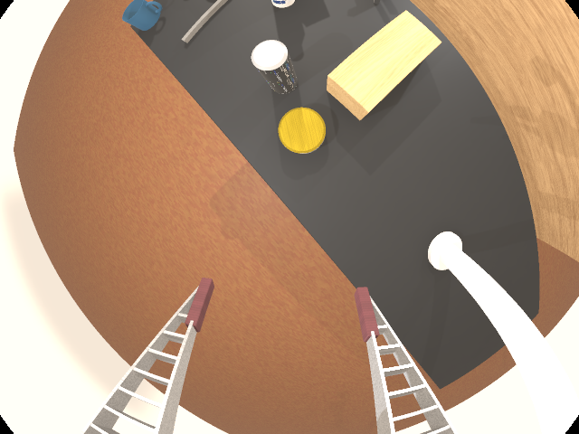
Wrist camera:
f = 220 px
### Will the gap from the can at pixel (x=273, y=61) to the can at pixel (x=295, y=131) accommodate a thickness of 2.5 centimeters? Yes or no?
yes

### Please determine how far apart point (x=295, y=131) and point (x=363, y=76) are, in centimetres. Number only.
15.2

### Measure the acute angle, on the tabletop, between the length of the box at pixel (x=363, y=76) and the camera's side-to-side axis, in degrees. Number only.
47

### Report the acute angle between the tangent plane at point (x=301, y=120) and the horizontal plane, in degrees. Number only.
0

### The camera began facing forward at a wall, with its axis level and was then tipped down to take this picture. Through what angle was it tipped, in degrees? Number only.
72

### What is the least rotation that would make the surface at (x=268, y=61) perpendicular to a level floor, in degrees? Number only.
89

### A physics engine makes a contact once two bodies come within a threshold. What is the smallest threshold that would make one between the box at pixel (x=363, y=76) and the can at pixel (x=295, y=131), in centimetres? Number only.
5.0

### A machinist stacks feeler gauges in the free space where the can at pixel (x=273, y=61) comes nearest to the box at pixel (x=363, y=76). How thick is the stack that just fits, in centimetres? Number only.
5.8

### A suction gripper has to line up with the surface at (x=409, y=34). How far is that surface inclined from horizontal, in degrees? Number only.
0

